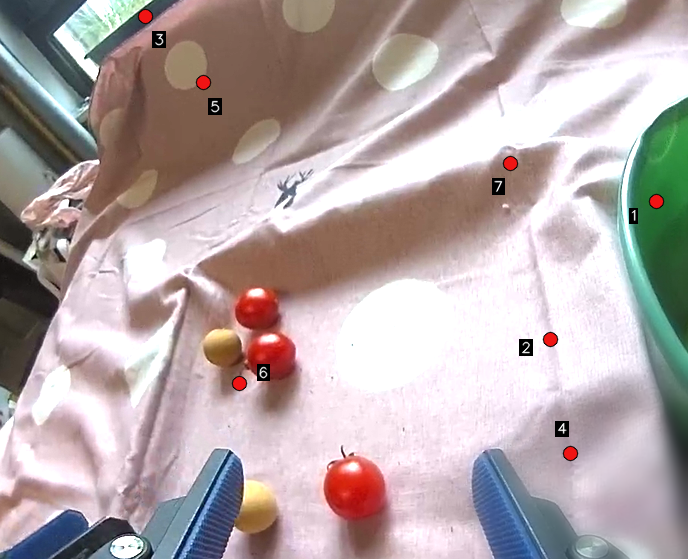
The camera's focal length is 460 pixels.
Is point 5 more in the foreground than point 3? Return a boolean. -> True
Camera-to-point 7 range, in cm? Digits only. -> 24.9
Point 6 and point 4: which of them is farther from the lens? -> point 6
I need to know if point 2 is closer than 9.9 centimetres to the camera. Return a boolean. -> False
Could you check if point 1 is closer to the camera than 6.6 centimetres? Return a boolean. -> False
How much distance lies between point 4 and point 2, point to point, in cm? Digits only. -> 5.2
